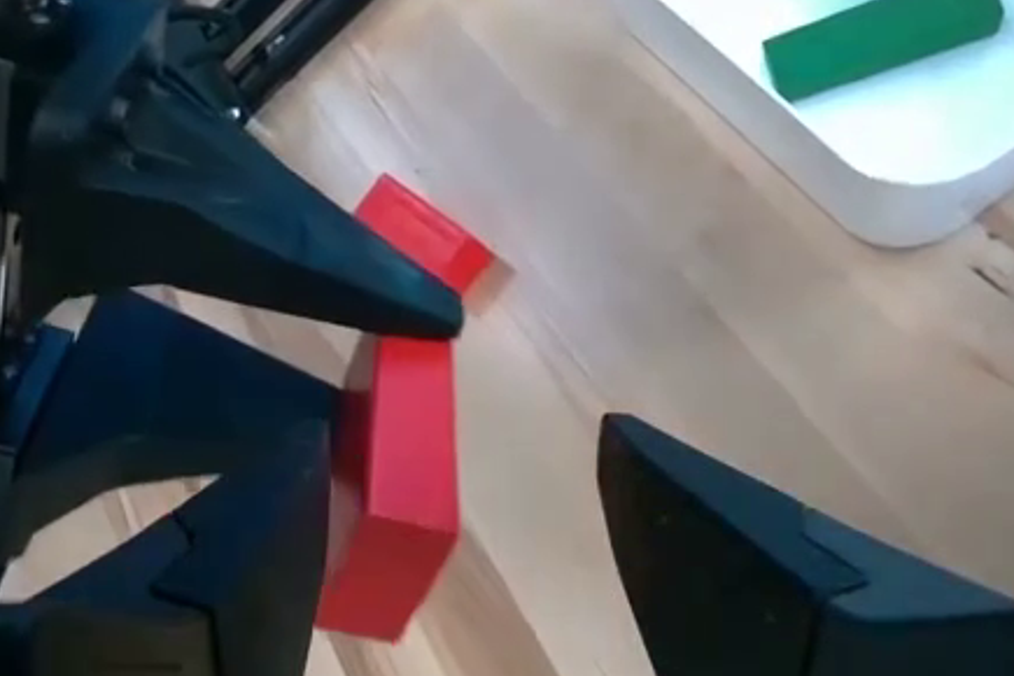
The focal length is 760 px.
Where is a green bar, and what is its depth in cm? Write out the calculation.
Location: (938, 15)
Edges: (873, 0), (895, 66)
Apparent span = √((895 − 873)² + (66 − 0)²) = 70 px
Actual span ≈ 2.8 cm
Depth = focal length × actual span ÷ apparent span = 760 × 2.8 ÷ 70 = 30.4 cm
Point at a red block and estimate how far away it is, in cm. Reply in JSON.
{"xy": [395, 500], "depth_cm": 11.2}
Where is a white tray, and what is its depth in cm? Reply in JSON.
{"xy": [912, 143], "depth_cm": 28.3}
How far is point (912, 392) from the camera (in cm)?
26.5
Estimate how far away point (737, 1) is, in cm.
32.8
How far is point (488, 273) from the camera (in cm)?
35.6
